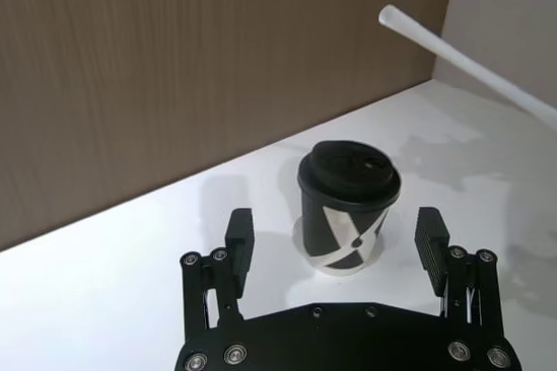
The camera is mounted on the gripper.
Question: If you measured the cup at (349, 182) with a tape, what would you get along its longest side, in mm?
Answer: 120 mm

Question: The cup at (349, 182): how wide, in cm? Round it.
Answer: 7 cm

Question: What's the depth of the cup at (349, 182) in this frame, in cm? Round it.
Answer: 31 cm

